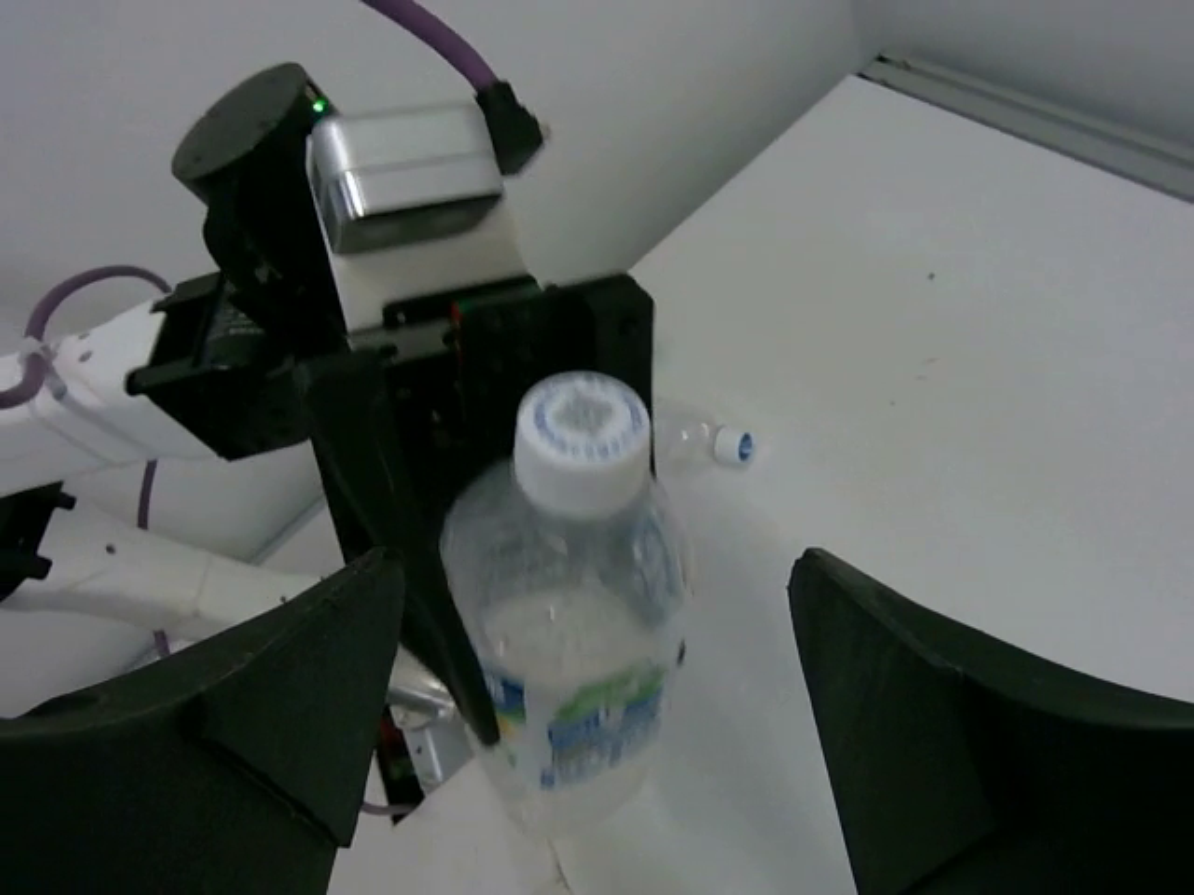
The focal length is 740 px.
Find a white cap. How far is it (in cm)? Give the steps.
Pixel: (583, 437)
Edges: (515, 446), (650, 446)
Size in the image = 650 - 515 = 135 px
True size ≈ 3.1 cm
Depth = focal length * true size / size in the image = 740 * 3.1 / 135 = 17.0 cm
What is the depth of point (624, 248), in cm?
94.0
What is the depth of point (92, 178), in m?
0.609
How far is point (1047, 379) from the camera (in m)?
0.547
